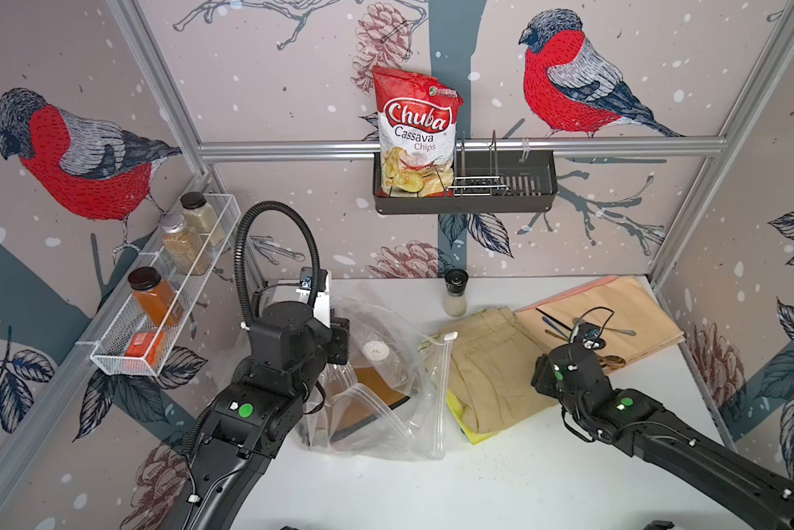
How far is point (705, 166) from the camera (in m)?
0.999
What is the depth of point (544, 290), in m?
1.202
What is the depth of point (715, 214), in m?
1.025
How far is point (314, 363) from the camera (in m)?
0.542
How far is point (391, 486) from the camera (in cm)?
85.4
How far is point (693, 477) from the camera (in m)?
0.501
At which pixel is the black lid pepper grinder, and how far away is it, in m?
(456, 278), 1.078 m
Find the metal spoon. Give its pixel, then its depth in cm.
(627, 331), 112.0 cm
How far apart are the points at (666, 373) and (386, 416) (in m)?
0.733
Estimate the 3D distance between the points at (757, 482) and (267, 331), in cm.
56.3
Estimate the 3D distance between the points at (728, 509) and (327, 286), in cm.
56.8
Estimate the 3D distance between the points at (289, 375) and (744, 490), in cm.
52.4
